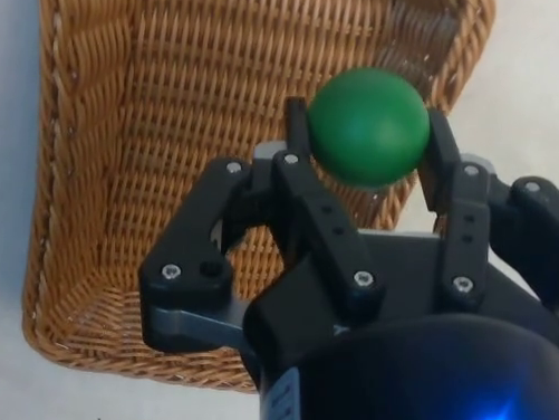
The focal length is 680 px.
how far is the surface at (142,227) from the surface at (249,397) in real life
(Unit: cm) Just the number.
20.2
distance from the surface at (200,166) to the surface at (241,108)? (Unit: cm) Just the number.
4.6
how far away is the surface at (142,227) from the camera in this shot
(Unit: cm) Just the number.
42.6
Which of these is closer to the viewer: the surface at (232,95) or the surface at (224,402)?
surface at (232,95)
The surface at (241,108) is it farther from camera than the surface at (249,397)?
no
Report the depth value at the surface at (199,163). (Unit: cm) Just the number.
40.1
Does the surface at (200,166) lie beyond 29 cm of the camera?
yes
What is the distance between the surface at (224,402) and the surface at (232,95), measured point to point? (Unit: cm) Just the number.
28.8
